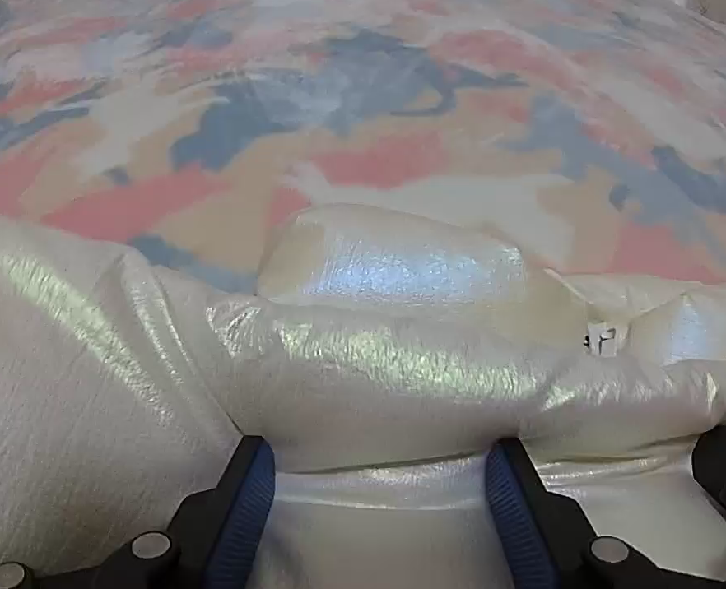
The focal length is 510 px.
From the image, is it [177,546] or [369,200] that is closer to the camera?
[177,546]

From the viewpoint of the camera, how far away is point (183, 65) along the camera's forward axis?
0.358m

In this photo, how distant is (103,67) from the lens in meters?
0.372

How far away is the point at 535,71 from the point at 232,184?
0.273m

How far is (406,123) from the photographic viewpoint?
0.986ft

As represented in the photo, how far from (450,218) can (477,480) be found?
0.151 meters

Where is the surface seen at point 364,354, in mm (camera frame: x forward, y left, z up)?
(109, 0, -13)

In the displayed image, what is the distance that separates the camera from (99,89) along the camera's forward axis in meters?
0.343

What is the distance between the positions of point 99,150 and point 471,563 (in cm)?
30.3

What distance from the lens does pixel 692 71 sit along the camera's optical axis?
0.448 meters

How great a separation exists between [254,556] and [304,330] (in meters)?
0.052

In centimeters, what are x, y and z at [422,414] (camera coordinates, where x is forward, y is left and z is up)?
(10.9, -1.3, -2.6)

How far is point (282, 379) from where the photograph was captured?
10.8cm

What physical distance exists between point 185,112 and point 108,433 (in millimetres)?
262

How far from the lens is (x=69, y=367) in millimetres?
102

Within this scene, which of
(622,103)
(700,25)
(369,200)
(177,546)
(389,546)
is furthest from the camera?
(700,25)

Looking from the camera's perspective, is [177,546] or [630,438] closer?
[177,546]

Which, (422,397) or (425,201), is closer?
(422,397)

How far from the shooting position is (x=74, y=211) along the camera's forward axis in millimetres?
242

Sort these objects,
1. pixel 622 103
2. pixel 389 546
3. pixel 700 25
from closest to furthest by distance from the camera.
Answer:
1. pixel 389 546
2. pixel 622 103
3. pixel 700 25

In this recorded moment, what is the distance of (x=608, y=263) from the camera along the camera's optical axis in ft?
0.740

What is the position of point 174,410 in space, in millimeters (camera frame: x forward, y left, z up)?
(108, 43, -26)

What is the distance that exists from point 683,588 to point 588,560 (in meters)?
0.019
